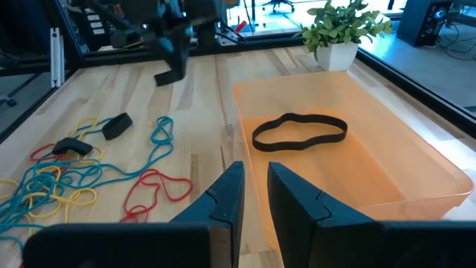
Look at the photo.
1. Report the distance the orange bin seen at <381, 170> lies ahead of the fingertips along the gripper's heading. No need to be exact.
around 17cm
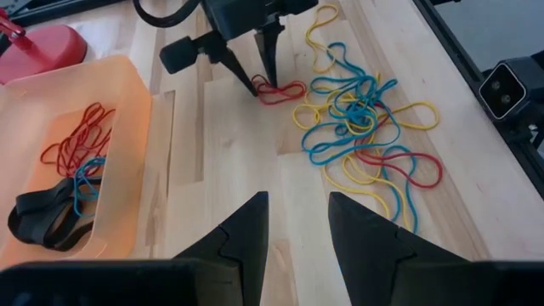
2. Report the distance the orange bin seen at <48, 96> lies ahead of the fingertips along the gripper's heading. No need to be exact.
around 30cm
